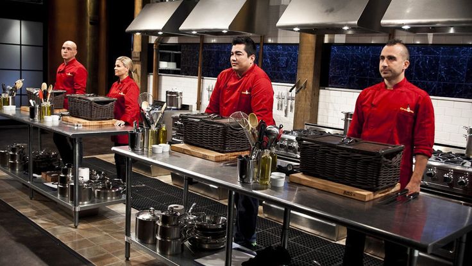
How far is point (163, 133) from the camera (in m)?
3.755
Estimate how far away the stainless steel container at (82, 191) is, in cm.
475.0
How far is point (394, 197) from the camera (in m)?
2.625
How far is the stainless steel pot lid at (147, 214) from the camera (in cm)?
381.2
